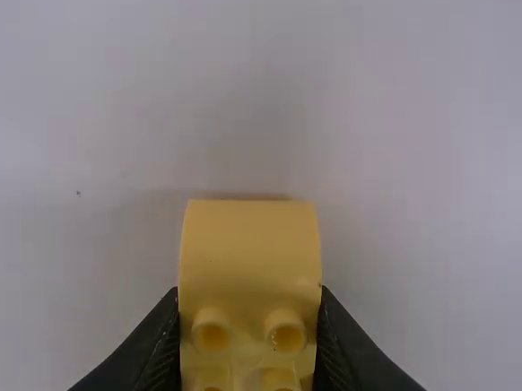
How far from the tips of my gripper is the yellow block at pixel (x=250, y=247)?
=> ~2.3 centimetres
